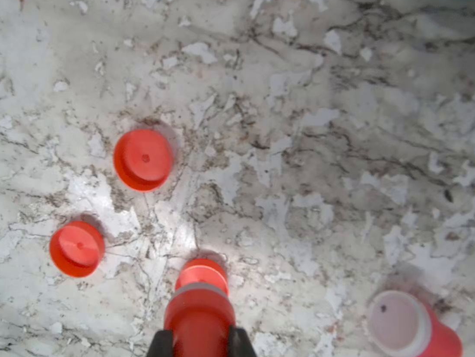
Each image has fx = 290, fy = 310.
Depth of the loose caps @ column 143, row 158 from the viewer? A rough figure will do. 5 inches
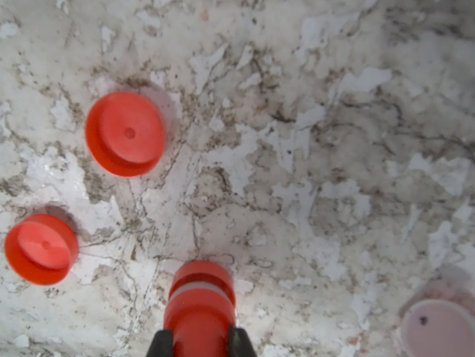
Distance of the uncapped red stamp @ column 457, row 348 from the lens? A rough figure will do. 4 inches
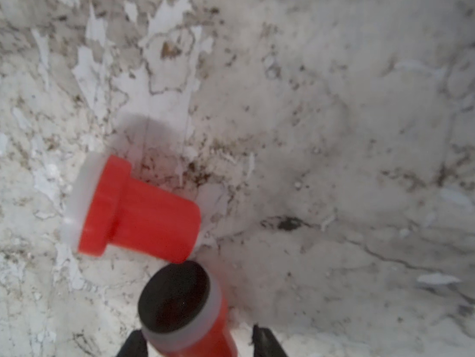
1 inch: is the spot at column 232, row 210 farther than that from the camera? yes
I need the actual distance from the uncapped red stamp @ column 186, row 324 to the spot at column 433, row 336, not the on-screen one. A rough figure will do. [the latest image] 3 inches
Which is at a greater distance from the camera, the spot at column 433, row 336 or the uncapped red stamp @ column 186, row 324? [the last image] the spot at column 433, row 336
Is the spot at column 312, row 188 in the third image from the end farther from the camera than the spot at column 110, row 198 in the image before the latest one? yes
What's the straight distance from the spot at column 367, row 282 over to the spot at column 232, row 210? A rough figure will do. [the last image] 2 inches
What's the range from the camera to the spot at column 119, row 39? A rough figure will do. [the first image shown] 5 inches
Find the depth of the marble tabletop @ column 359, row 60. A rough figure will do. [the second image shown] 4 inches
